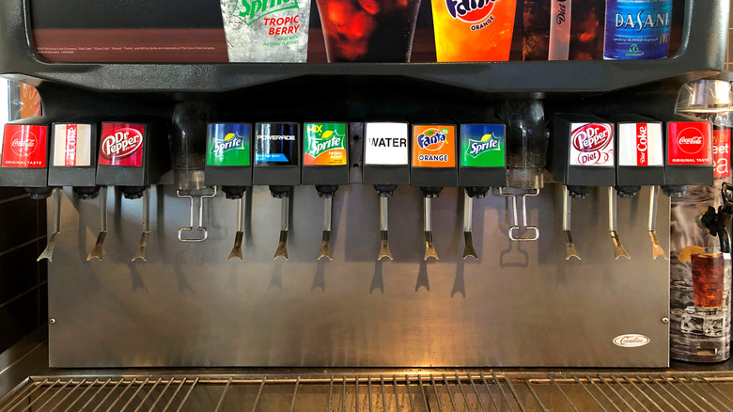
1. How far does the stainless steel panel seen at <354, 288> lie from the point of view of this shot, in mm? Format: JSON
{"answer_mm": 1206}
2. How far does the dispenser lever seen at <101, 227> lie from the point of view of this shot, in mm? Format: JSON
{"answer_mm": 1167}
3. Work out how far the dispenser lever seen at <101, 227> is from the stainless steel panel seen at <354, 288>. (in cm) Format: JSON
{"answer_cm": 40.6}
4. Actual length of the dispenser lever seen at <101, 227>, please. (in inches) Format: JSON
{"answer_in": 4.3}
